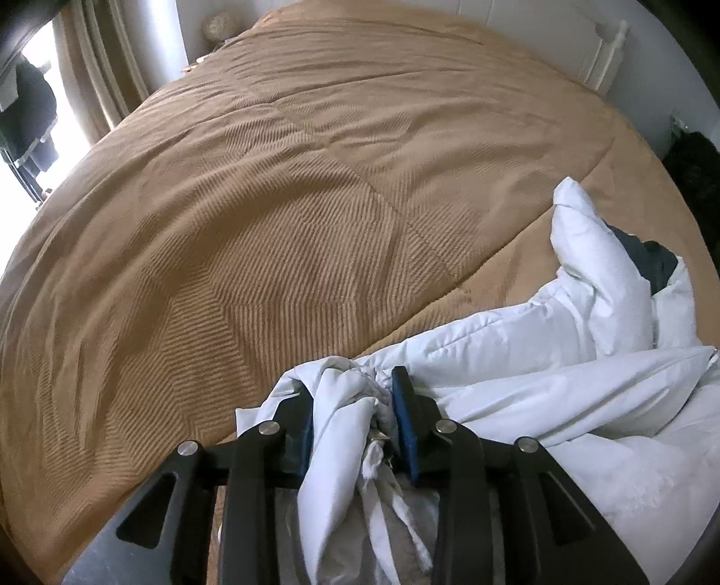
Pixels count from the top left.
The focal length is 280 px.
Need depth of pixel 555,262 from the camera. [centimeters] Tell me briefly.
Its depth is about 15.8 cm.
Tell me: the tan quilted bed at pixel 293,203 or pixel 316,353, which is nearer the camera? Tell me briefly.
Pixel 316,353, by the look of it.
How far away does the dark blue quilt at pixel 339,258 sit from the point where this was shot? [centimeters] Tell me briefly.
I can't tell, because I don't see any dark blue quilt.
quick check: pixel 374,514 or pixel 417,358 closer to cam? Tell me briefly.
Pretty sure it's pixel 374,514.
